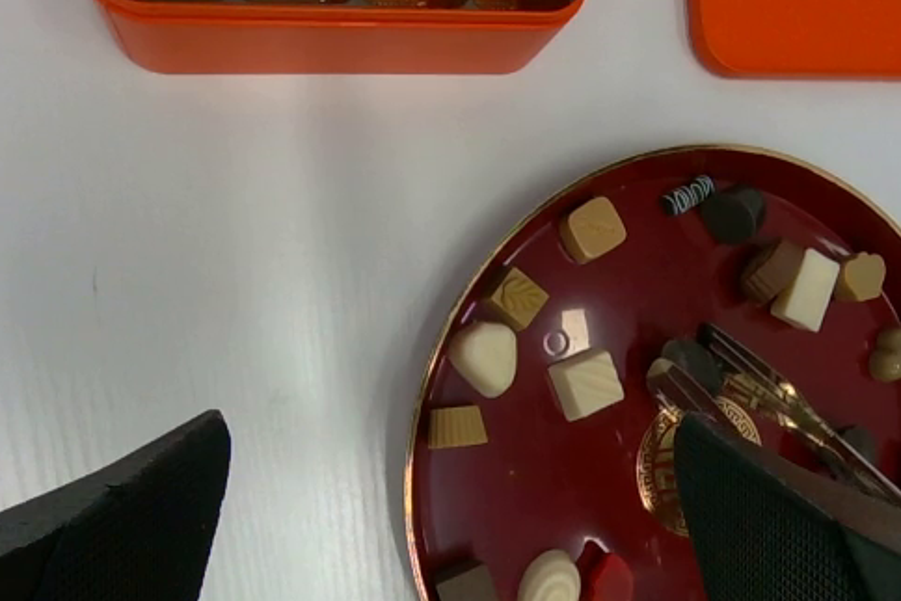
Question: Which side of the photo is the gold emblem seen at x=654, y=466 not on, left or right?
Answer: left

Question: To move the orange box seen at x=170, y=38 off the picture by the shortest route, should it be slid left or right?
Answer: left

